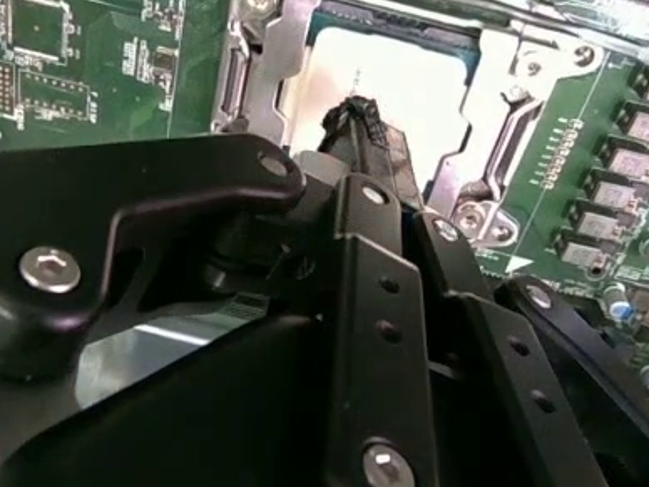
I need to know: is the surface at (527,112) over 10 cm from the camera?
Yep.
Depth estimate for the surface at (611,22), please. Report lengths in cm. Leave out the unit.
16.1
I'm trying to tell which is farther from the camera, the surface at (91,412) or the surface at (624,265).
surface at (624,265)
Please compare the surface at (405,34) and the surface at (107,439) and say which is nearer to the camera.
surface at (107,439)
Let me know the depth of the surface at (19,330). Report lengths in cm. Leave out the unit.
6.7
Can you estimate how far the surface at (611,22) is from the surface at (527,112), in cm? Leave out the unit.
3.0
